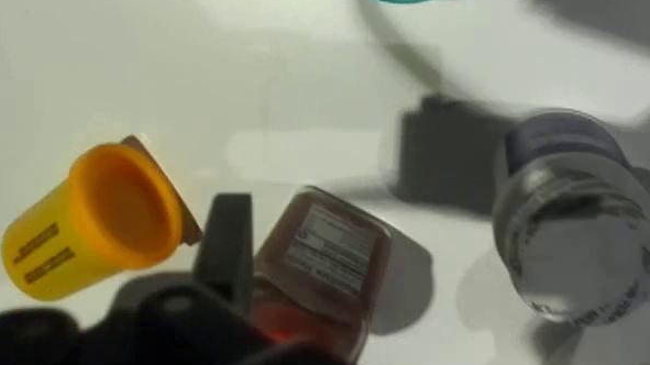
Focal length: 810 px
Find out if the spot at 379,112 is farther than 54 cm from the camera
A: No
B: Yes
A: No
Work out how far the spot at 146,257 is from the camera's viewpoint.
A: 49.4 cm
B: 29.9 cm
C: 81.6 cm
B: 29.9 cm
Find the distance between the spot at 91,153 and the spot at 379,112.
A: 5.6 cm
B: 41.9 cm
C: 10.9 cm
D: 21.3 cm
C: 10.9 cm
distance camera the spot at 91,153
A: 30.1 cm
B: 11.0 cm
C: 18.1 cm
D: 6.6 cm
A: 30.1 cm
